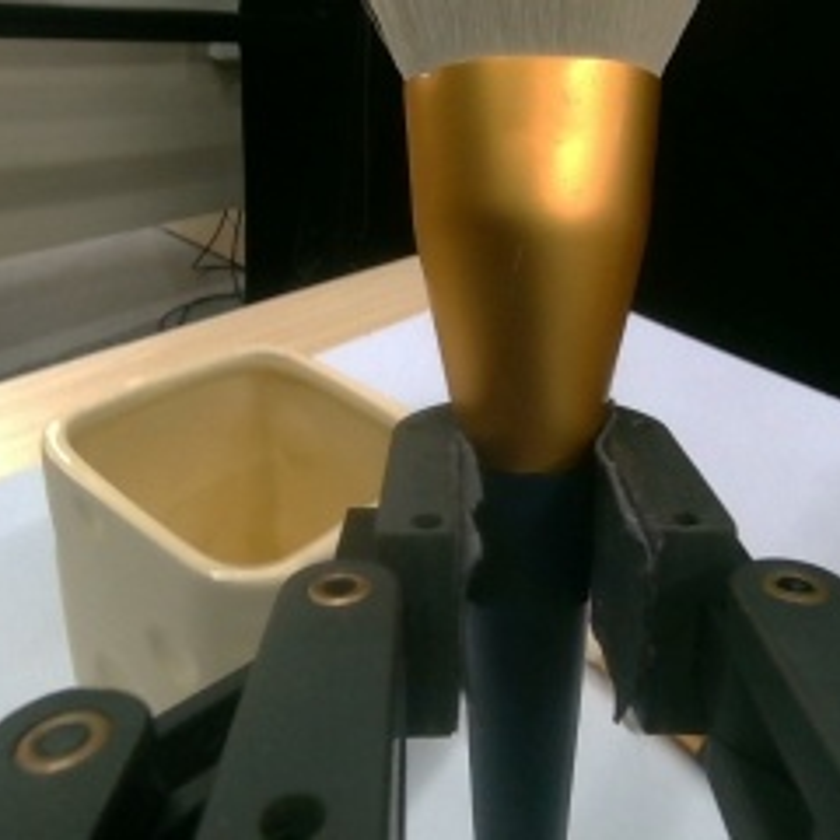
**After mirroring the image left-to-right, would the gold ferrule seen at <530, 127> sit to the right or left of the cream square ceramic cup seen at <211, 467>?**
left

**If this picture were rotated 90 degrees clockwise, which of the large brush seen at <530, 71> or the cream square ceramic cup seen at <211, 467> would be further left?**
the cream square ceramic cup

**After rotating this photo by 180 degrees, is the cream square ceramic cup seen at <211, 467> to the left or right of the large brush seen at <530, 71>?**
right

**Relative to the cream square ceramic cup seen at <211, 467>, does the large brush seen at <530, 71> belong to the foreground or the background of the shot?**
the foreground

